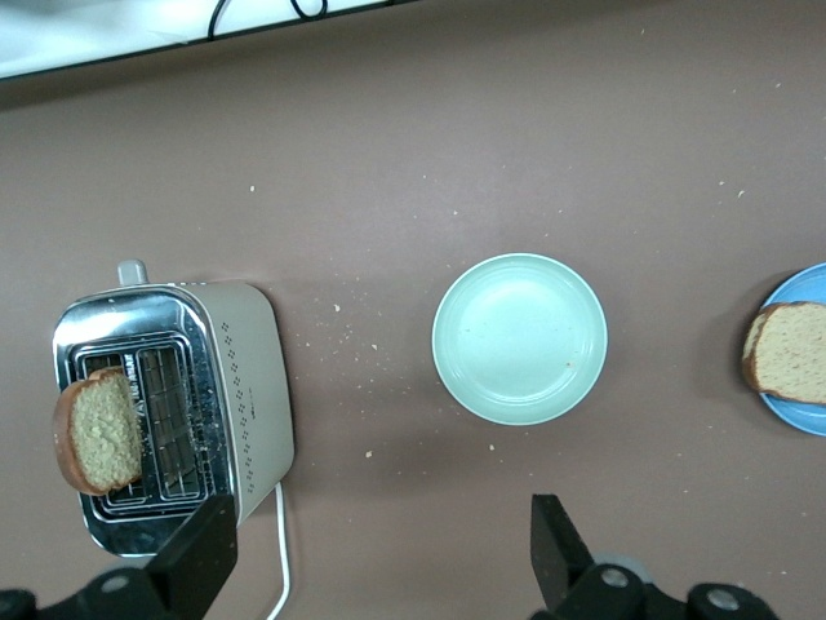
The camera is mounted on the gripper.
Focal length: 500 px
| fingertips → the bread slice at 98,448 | 37.7 cm |
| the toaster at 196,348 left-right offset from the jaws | 18.2 cm left |
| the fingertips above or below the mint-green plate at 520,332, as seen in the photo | below |
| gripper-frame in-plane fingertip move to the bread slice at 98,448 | 26.5 cm left, then 7.5 cm down |
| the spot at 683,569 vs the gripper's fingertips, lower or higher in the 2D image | lower |
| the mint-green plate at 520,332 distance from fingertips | 44.7 cm |
